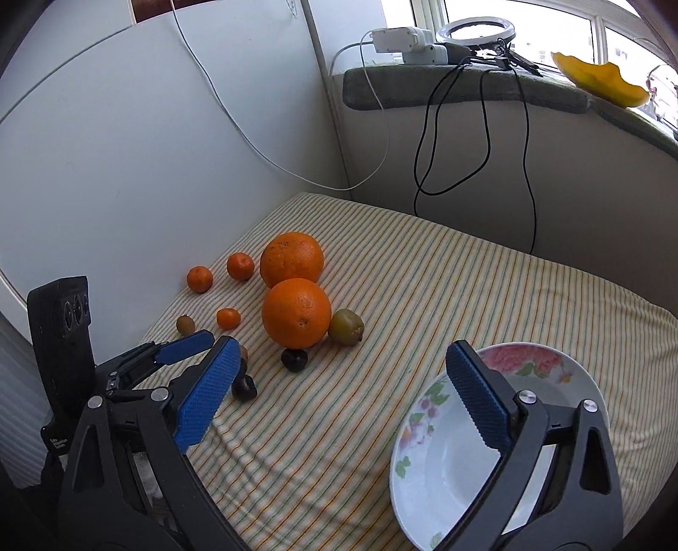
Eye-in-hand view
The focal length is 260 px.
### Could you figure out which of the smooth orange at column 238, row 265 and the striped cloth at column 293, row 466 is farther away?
smooth orange

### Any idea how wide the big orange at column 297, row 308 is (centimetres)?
6.2

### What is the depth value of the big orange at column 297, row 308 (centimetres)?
20.7

